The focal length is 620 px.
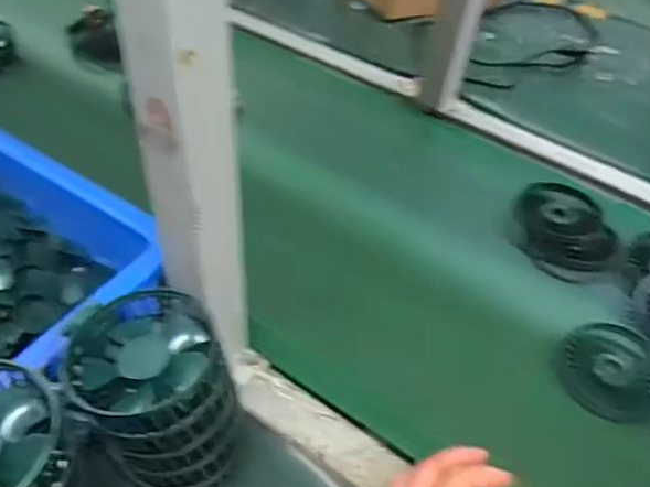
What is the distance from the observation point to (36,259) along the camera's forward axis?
0.50m

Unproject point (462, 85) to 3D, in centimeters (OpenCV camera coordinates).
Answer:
(16.6, -19.1, 76.3)

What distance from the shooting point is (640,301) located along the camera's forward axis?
22.03 inches

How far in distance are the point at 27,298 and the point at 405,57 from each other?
1.819 ft

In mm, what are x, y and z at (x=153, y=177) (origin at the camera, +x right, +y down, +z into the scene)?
(-101, -38, 363)

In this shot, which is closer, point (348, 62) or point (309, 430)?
point (309, 430)

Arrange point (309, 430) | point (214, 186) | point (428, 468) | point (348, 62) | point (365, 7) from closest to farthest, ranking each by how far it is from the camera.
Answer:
point (214, 186) < point (428, 468) < point (309, 430) < point (348, 62) < point (365, 7)

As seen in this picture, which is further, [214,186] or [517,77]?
[517,77]

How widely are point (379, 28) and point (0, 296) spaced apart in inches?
24.13

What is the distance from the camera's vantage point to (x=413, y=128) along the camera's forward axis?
27.89 inches

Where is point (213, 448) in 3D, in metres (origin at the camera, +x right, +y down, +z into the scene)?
(-0.071, 0.130, 0.389)

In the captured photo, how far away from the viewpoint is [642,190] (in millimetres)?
658

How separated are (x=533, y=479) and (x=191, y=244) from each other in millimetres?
334

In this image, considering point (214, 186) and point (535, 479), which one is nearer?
point (214, 186)

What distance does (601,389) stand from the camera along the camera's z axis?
1.682ft

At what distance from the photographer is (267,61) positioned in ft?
2.38

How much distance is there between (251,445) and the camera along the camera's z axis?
442 millimetres

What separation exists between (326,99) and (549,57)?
1.059ft

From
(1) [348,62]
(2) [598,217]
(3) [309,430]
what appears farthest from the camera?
(1) [348,62]

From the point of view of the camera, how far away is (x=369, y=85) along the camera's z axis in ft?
2.46

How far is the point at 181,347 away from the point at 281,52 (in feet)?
1.55

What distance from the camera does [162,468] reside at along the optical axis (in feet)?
1.24

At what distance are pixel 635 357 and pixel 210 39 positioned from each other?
0.43 m
